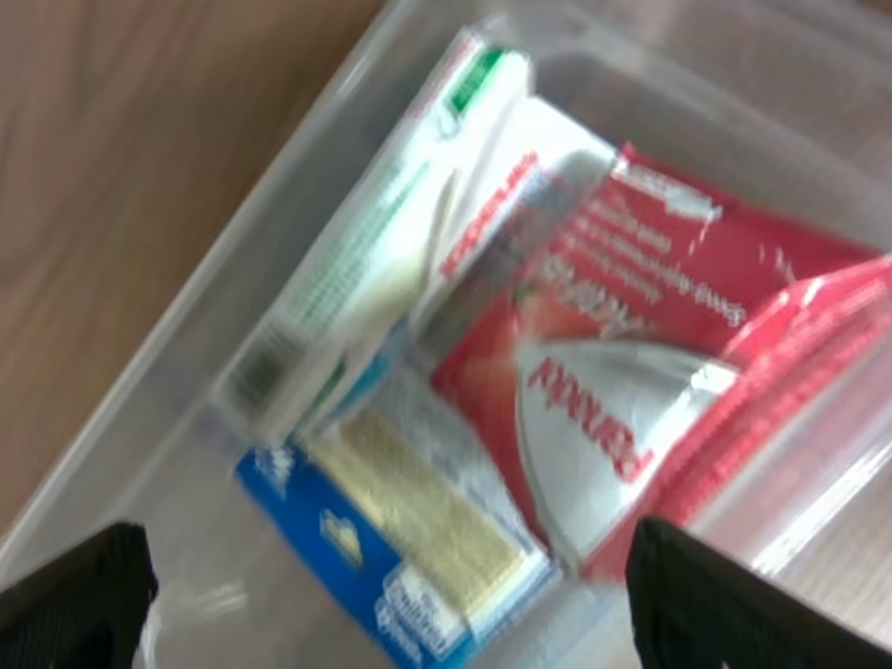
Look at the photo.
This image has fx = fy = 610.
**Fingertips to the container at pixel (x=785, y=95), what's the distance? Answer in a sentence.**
I'd put it at 0.208m.

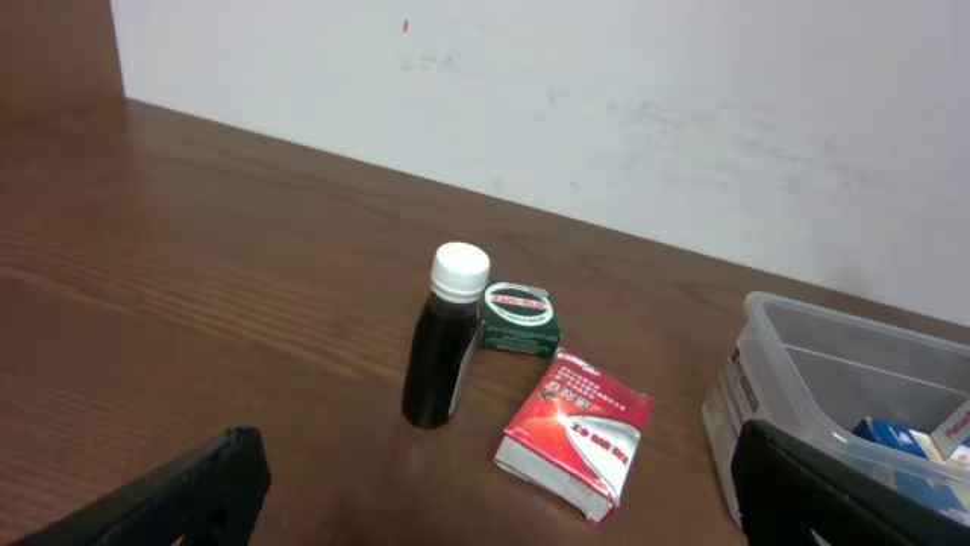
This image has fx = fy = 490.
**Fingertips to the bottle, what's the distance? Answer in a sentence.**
I'd put it at 0.170m.

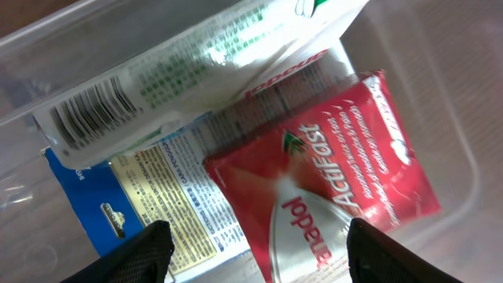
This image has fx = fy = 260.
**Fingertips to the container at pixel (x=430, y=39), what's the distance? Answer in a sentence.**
I'd put it at 0.180m.

